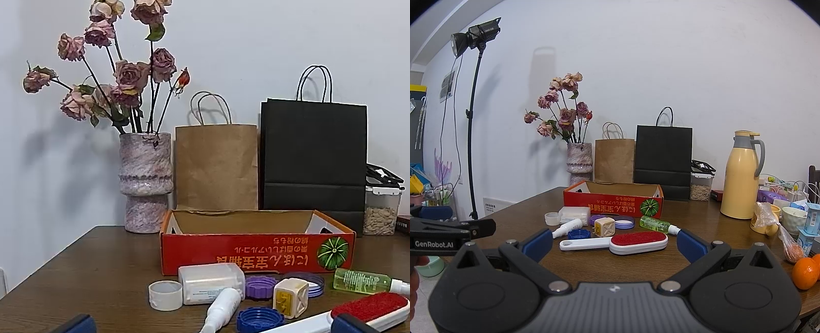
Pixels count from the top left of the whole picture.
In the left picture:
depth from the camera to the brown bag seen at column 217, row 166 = 35.1 inches
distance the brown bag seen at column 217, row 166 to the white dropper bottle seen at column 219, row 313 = 20.8 inches
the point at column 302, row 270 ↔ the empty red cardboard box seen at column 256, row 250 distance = 3.5 inches
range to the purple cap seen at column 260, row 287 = 18.9 inches
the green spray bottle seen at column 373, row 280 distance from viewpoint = 18.7 inches
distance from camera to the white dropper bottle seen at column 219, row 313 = 15.3 inches
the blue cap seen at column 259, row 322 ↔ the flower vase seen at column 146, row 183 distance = 20.2 inches
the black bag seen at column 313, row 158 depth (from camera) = 33.1 inches
